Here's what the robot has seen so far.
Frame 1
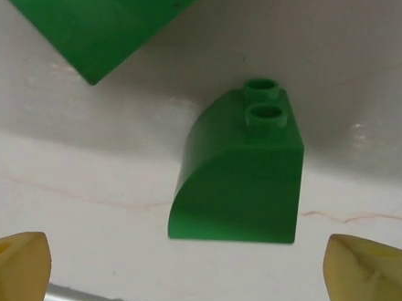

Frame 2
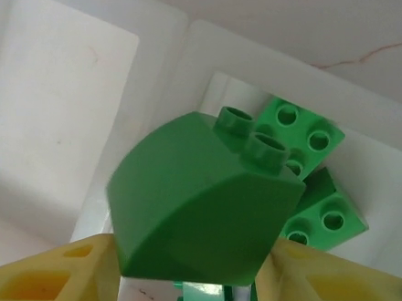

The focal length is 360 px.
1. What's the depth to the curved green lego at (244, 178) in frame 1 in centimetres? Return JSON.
{"answer_cm": 8.1}
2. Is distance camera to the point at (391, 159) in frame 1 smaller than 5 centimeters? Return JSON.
{"answer": false}
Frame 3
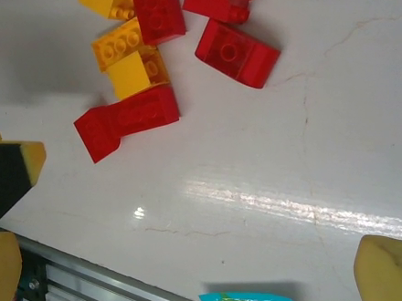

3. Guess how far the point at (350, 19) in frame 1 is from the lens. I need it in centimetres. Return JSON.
{"answer_cm": 9.1}
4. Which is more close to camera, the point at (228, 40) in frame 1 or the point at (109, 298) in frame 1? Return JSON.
{"answer": "point at (228, 40) in frame 1"}
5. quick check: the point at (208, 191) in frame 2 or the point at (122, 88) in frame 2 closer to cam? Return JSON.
{"answer": "point at (208, 191) in frame 2"}
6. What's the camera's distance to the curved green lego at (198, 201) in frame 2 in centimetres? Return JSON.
{"answer_cm": 7.6}
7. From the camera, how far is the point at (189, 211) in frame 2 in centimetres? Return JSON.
{"answer_cm": 7.6}
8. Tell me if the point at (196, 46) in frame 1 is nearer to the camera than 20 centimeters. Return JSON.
{"answer": true}
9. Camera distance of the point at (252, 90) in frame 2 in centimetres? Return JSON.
{"answer_cm": 16.9}
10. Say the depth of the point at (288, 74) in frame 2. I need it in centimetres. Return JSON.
{"answer_cm": 9.1}
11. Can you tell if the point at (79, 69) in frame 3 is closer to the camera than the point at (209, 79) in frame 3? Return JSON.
{"answer": false}
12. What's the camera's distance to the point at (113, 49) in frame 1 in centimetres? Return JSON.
{"answer_cm": 6.8}
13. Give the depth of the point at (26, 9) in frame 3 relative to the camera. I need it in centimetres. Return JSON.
{"answer_cm": 37.9}
